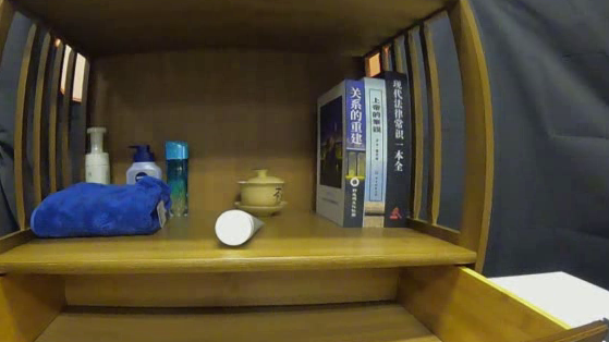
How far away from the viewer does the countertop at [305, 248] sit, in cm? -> 36.6cm
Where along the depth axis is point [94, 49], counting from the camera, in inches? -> 22.7in
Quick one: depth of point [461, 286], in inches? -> 14.4in
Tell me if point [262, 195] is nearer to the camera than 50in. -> yes
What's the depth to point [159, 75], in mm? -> 667mm
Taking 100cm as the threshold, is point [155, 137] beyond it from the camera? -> no
